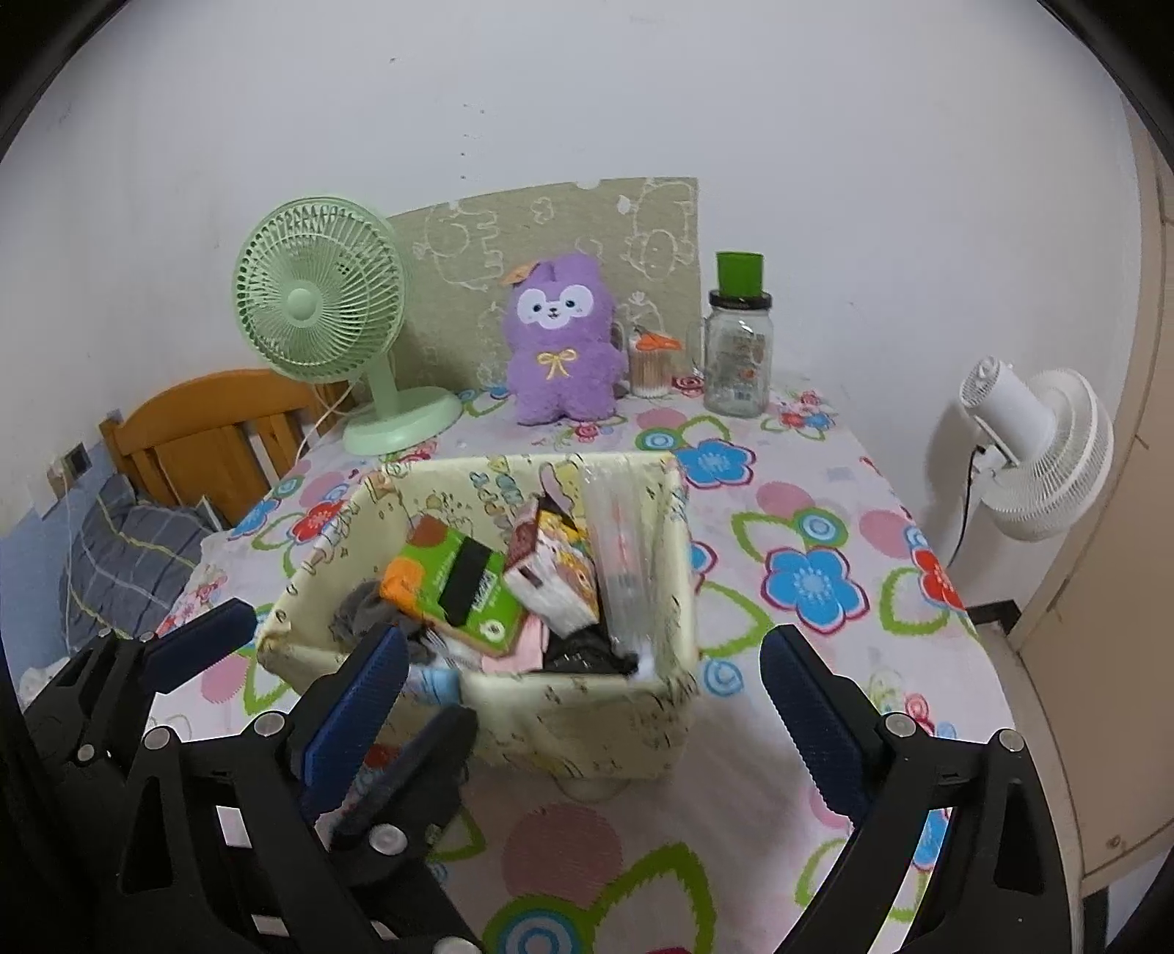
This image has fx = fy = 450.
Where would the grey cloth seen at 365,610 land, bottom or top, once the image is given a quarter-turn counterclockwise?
bottom
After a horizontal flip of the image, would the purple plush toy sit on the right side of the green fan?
no
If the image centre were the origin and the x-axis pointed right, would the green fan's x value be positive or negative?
negative
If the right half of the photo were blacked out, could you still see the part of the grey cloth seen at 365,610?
yes
